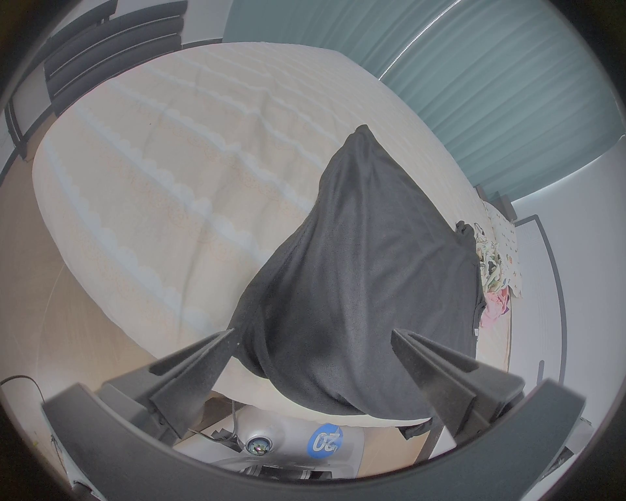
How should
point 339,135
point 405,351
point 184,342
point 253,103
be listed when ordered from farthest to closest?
1. point 339,135
2. point 253,103
3. point 184,342
4. point 405,351

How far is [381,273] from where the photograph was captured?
0.197 meters

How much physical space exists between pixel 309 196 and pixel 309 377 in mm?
185

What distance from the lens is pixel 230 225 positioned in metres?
0.141

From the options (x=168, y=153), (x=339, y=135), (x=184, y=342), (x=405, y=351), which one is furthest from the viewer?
(x=339, y=135)

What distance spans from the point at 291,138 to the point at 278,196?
103mm

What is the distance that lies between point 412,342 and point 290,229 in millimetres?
139

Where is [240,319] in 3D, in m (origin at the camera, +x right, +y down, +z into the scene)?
(-0.055, 0.053, 0.119)

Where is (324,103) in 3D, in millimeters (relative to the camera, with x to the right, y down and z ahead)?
(24, -303, 282)

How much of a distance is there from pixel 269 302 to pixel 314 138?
0.236 meters

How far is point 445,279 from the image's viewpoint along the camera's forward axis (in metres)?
0.280

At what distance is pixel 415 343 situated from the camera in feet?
0.221

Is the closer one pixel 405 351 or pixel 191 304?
pixel 405 351

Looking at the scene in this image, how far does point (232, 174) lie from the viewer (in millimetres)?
154

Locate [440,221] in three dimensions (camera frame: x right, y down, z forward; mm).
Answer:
(307, -68, 344)

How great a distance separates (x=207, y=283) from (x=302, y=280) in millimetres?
80

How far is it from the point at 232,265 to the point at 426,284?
27.7 centimetres

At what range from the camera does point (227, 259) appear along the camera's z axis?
5.22 inches

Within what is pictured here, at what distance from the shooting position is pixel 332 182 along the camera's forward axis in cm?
20.4

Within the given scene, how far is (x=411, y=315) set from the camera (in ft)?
0.673

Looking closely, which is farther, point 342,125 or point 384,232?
point 342,125

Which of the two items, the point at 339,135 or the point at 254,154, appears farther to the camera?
the point at 339,135

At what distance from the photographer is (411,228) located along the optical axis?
10.35 inches
